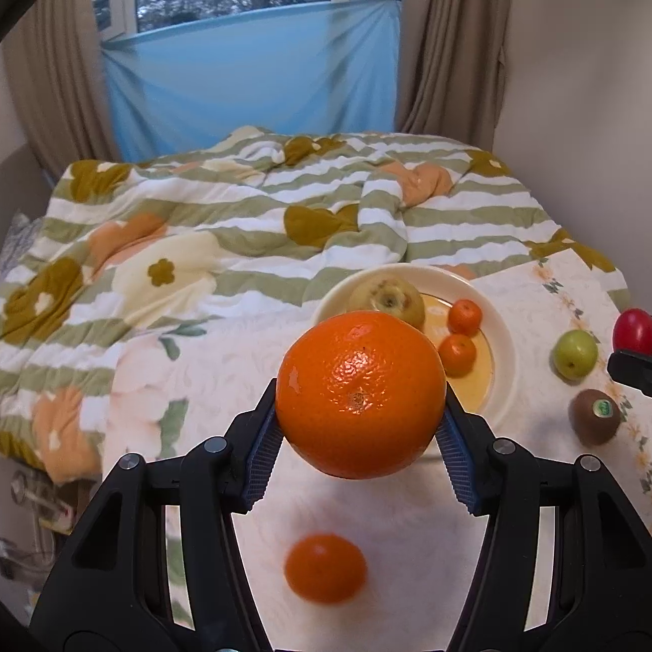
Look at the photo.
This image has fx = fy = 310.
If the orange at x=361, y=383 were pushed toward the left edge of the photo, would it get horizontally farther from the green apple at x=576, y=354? yes
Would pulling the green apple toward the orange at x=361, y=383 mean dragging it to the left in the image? yes
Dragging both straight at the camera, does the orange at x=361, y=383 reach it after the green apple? no
